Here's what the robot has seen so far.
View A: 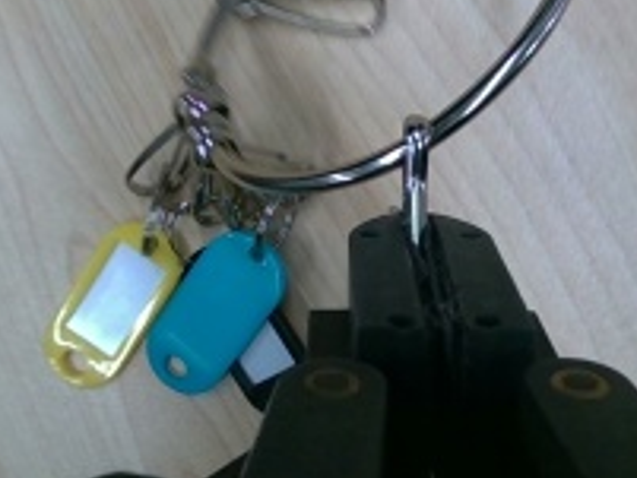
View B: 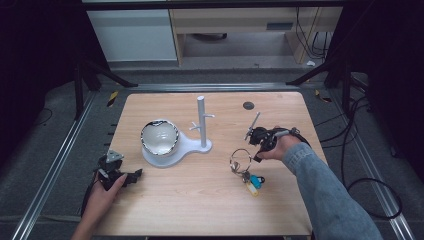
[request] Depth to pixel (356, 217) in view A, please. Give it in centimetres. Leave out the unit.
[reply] 16.8
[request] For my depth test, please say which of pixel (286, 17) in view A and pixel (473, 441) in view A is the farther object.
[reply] pixel (286, 17) in view A
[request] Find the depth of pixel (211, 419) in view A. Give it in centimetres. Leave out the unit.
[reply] 17.9
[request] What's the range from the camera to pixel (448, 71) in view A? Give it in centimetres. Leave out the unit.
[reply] 16.1
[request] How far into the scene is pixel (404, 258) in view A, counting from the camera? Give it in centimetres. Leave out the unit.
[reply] 10.5
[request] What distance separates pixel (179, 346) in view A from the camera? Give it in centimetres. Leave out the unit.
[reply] 15.8
